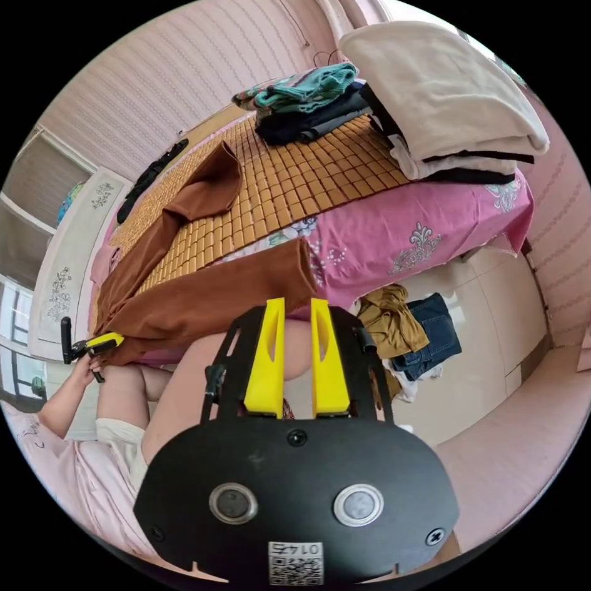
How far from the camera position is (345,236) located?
0.230 metres

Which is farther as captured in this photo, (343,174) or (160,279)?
(160,279)

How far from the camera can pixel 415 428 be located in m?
0.447

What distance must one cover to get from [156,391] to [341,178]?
31.72 inches

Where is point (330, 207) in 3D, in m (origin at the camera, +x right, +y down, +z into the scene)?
(0.053, -0.134, 0.244)

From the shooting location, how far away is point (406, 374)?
1.534 feet

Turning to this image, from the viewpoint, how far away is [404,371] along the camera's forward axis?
1.550ft

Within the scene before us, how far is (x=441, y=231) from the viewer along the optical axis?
20.9 cm

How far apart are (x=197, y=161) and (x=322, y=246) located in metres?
0.708

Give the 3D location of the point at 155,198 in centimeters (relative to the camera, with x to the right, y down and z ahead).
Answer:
(-64.2, -44.6, 57.7)

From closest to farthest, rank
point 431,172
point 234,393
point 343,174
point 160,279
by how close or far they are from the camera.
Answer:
point 234,393 < point 431,172 < point 343,174 < point 160,279

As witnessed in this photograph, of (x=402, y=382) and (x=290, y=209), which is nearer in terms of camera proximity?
(x=290, y=209)

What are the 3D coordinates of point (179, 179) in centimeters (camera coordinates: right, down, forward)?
(-46.0, -46.1, 51.7)

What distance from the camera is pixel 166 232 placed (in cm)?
34.7

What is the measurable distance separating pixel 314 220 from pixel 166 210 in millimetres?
341

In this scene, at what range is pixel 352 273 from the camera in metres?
0.256

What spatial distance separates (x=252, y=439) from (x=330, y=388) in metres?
0.035

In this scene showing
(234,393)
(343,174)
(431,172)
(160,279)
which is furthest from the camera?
(160,279)

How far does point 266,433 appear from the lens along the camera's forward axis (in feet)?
0.143

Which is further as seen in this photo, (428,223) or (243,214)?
(243,214)

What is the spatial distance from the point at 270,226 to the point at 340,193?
4.87 inches

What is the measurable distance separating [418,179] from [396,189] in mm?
46

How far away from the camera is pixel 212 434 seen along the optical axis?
4.2 cm
